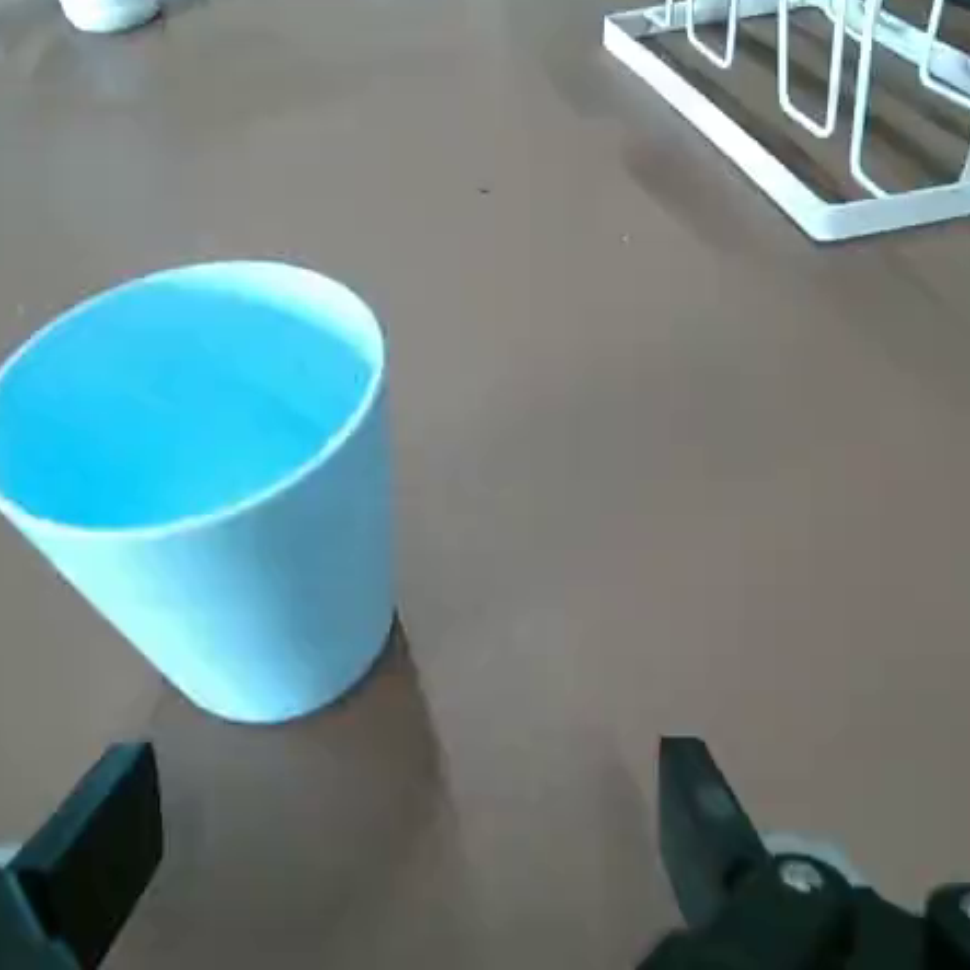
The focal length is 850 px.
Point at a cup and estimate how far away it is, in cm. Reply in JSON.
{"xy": [180, 439], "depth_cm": 20.4}
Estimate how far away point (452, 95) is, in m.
0.44
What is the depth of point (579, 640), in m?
0.20
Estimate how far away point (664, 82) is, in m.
0.41
